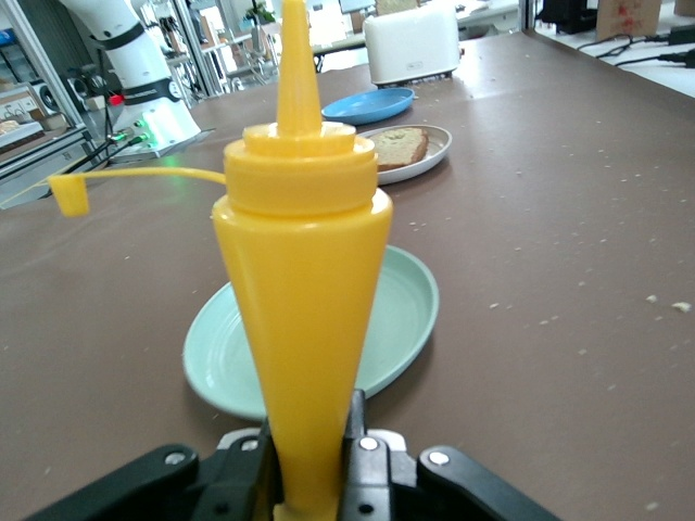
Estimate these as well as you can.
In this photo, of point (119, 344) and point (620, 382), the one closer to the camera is point (620, 382).
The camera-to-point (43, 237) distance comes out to 67.3 cm.
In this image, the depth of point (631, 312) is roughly 29.4 cm.
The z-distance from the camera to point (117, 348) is 38.1 cm.
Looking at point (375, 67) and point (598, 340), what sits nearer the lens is point (598, 340).
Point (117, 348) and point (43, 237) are 42.3 cm apart.
